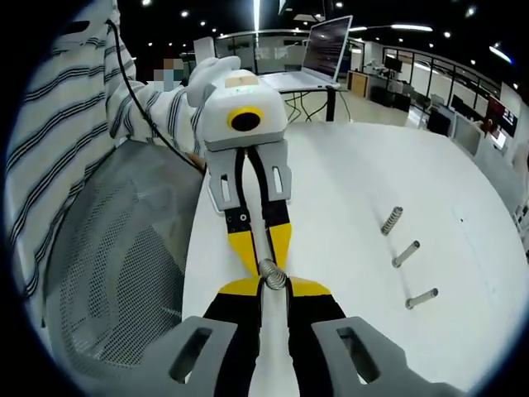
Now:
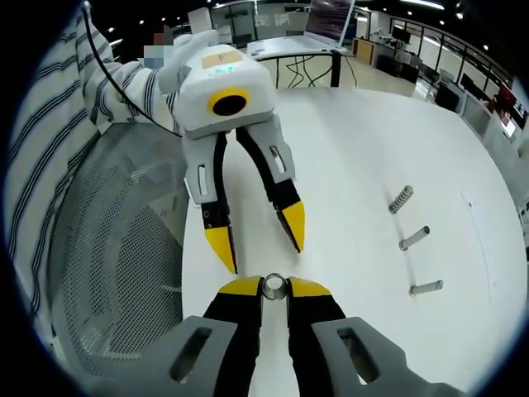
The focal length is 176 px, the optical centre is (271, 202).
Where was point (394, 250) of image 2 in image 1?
[388, 267]
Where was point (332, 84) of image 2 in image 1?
[327, 119]
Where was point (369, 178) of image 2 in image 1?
[361, 203]
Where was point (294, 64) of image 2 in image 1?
[292, 100]
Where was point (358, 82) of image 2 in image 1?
[352, 115]
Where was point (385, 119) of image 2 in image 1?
[376, 148]
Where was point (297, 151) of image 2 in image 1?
[294, 181]
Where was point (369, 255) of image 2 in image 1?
[364, 272]
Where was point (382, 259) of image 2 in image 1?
[376, 275]
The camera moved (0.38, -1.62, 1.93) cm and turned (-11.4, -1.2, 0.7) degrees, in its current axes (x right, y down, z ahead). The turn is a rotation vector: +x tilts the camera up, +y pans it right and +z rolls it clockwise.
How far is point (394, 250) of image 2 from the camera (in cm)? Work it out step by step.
Same point in image 1: (388, 267)
Lens distortion: too large to triangulate
Depth ≈ 19.3 cm
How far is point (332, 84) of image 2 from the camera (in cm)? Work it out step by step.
Same point in image 1: (327, 119)
Lens distortion: too large to triangulate
Depth ≈ 56.0 cm
